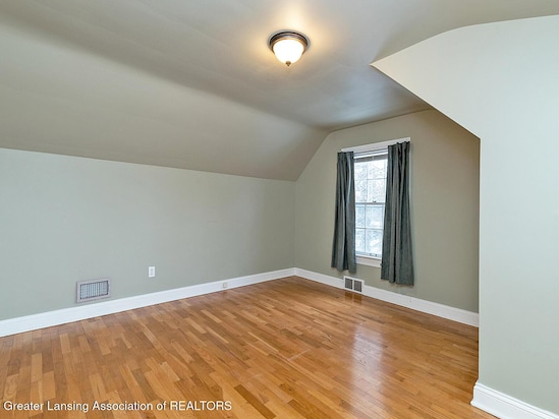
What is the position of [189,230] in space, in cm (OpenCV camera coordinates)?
(-128, 30, 398)

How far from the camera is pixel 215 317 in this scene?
316 cm

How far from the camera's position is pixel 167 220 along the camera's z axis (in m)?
3.78

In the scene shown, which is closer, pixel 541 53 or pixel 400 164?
pixel 541 53

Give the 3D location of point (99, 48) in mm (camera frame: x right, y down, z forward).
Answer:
(-1412, -1278, 2208)

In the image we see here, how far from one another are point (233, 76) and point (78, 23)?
1.16 metres

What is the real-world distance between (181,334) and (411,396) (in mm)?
2126

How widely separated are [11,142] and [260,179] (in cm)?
298

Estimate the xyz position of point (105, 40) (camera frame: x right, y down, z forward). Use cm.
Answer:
(-130, -128, 210)

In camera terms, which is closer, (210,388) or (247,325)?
(210,388)

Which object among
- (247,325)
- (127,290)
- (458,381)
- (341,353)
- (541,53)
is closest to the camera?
(541,53)

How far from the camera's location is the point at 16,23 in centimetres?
196

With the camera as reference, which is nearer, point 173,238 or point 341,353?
point 341,353

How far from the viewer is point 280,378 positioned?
2.02 metres

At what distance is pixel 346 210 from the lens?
13.6 ft

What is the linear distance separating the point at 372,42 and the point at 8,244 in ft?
12.6

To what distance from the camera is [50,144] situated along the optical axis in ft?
9.62

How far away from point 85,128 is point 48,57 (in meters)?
0.77

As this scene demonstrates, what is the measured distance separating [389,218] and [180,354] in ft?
9.47

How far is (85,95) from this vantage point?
2.61 m

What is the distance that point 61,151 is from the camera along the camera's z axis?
119 inches

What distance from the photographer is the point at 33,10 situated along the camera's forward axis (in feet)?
6.00

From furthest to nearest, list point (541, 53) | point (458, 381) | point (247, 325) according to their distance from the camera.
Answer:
point (247, 325) > point (458, 381) > point (541, 53)
